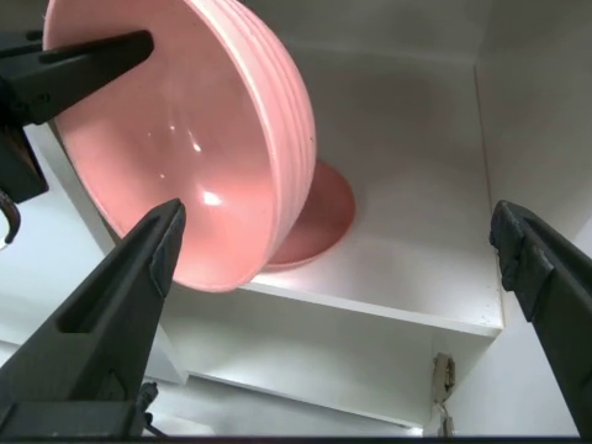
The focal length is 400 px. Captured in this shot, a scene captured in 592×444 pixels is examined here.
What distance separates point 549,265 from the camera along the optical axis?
0.291 ft

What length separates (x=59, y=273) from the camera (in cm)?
42.6

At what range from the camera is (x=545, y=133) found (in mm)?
305

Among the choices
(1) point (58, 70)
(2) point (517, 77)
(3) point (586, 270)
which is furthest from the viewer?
(2) point (517, 77)

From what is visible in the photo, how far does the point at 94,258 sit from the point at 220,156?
240 millimetres

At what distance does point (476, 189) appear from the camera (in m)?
0.433

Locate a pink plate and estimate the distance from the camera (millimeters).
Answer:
(327, 216), 392 millimeters

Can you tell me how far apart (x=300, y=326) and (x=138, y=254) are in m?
0.561

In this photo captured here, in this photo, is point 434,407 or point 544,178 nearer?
point 544,178

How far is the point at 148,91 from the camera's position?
21.3 cm

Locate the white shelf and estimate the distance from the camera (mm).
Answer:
(390, 296), 359 mm

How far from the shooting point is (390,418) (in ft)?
1.797

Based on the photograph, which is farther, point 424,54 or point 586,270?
point 424,54

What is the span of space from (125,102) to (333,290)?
235 millimetres

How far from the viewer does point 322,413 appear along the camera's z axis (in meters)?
0.667

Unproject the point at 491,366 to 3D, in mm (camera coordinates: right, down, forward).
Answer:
(175, 130, 345)

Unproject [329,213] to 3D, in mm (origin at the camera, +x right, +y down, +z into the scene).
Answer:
(35, -7, 394)

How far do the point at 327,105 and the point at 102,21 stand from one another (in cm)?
38.8

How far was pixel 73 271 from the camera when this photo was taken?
41.8 centimetres
